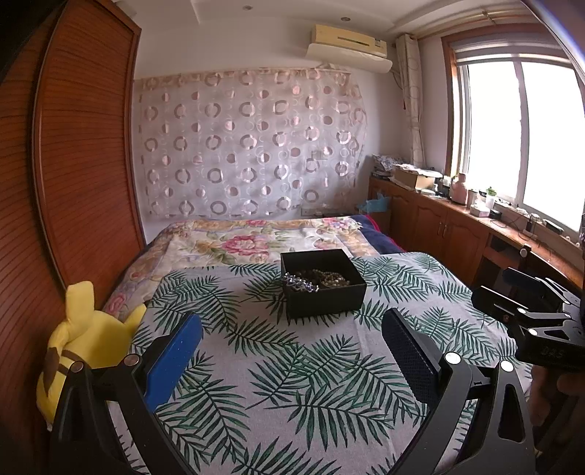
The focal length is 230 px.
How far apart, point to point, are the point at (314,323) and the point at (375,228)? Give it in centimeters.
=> 126.3 centimeters
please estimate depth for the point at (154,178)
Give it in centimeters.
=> 182.8 centimeters
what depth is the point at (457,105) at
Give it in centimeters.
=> 130.5 centimeters
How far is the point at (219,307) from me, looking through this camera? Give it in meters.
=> 0.374 meters
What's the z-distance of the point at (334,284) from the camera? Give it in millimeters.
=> 383 millimeters
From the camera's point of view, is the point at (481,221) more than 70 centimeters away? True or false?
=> true
